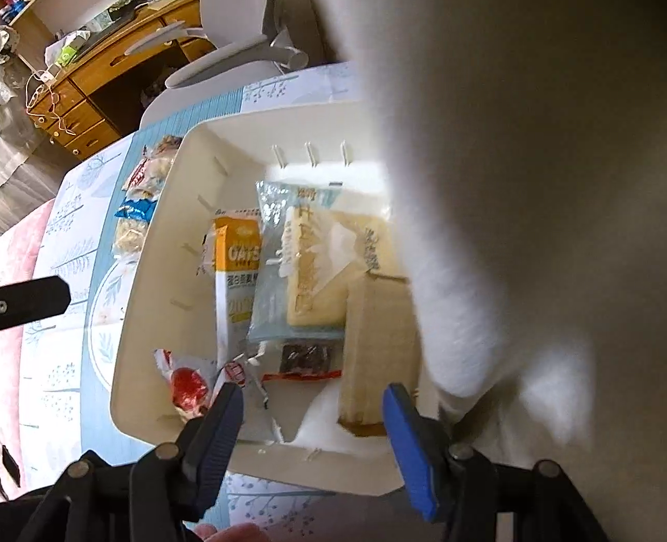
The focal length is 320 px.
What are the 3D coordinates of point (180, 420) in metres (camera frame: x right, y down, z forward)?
(-0.144, 0.138, 0.250)

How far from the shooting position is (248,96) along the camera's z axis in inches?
17.77

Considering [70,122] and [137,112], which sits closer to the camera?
[70,122]

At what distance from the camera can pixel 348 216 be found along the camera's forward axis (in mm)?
277

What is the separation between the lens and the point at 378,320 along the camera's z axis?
9.30 inches

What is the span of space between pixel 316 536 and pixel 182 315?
254 mm

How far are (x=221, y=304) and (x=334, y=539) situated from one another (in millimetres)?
234

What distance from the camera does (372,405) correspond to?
0.223 m

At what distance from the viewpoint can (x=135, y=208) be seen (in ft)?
1.091

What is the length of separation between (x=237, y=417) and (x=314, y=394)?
165 mm

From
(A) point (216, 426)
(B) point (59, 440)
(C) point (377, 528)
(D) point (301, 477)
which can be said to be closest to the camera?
(A) point (216, 426)

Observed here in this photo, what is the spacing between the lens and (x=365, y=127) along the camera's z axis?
0.301 m

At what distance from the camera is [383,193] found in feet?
1.082

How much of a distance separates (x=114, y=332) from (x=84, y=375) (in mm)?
84

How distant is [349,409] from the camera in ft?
0.725

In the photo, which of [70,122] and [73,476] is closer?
[73,476]

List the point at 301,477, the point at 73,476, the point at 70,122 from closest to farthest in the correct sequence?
the point at 73,476 → the point at 301,477 → the point at 70,122

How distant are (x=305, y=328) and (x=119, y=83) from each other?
170.8cm

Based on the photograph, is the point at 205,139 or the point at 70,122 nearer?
the point at 205,139

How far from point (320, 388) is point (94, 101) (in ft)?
5.093

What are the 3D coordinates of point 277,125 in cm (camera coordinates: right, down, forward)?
(-5.6, -15.6, 31.0)

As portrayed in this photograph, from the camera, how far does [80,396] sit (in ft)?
0.986

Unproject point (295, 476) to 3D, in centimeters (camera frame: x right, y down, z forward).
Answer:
(-2.3, 13.0, 17.1)
